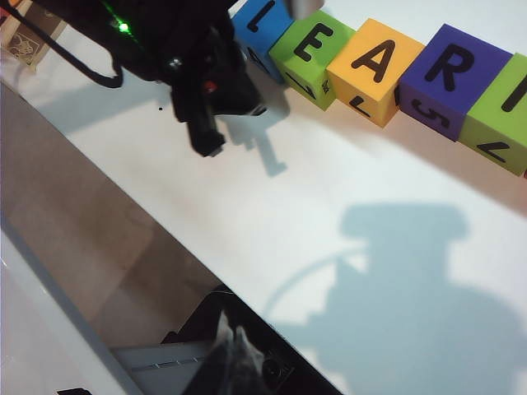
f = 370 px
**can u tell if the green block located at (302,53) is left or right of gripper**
right

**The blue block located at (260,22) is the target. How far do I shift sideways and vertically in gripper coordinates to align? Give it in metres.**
0.003 metres to the left, 0.041 metres up

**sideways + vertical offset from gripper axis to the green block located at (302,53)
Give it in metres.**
0.031 metres to the right, 0.023 metres up

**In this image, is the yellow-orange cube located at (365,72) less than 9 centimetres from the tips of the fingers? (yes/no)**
no

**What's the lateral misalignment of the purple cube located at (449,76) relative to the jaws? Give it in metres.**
0.126 metres to the right

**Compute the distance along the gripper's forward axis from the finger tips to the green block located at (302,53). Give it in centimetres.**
~24.7 centimetres

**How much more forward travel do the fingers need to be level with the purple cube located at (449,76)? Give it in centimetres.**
~19.7 centimetres

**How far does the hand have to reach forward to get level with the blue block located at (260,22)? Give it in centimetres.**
~28.1 centimetres

